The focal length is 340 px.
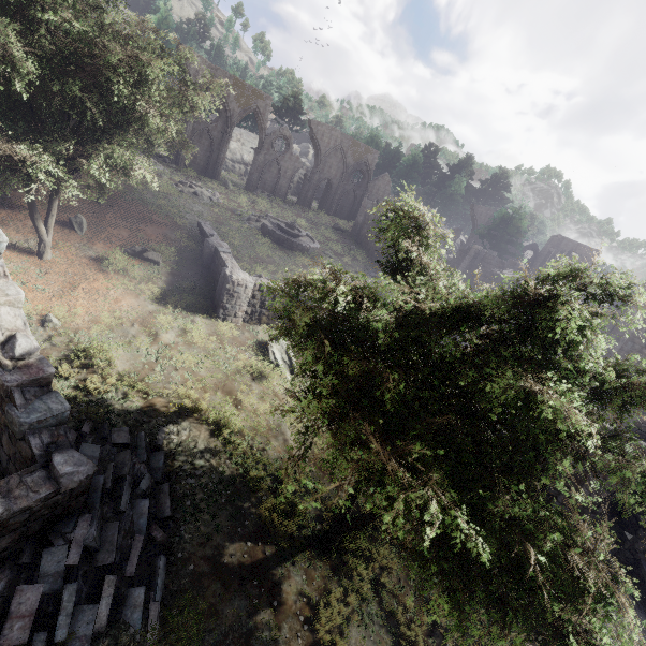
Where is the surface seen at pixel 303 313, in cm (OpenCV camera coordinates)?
(-37, -18, 621)

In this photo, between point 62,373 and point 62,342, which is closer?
point 62,373

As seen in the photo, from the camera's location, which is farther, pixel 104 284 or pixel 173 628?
pixel 104 284

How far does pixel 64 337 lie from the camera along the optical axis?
11.9 meters

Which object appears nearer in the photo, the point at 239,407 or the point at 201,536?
the point at 201,536

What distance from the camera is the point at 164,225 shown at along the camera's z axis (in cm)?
2201

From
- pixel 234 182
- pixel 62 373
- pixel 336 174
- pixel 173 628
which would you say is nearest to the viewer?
pixel 173 628

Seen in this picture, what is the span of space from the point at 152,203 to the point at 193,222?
9.58 ft

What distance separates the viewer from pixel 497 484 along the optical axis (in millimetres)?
5974

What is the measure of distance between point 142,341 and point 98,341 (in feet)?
5.70

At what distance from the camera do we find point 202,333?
15416 mm

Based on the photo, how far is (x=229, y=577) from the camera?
8.35 m

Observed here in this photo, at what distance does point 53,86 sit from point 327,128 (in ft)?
116

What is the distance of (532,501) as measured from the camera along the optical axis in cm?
541

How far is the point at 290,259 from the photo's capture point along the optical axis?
27872 mm

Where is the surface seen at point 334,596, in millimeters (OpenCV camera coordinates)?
(285, 7221, 9215)

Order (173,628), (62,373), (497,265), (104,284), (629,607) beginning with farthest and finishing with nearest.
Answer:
(497,265), (104,284), (62,373), (173,628), (629,607)

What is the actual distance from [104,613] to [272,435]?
6737 mm

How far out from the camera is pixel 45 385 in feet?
24.3

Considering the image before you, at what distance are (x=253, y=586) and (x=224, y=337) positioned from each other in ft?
33.5

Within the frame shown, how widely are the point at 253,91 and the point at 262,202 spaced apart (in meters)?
10.7

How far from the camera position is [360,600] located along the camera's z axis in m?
9.58

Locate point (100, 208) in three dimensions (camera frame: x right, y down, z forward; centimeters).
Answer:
(-1297, -668, 1958)
